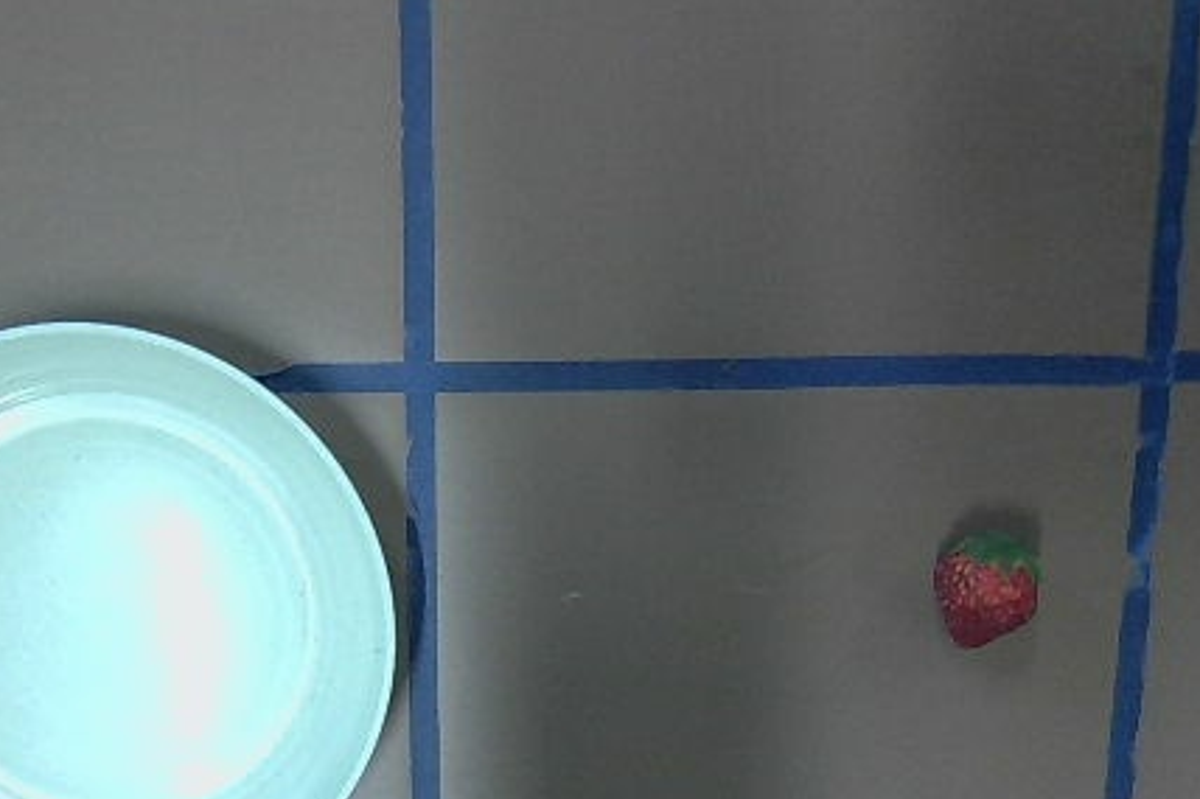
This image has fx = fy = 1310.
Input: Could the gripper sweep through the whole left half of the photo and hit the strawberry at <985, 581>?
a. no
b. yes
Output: a
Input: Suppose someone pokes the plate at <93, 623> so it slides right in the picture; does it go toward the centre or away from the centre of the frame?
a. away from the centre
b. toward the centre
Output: b
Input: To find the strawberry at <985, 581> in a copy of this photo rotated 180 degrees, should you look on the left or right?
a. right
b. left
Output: b
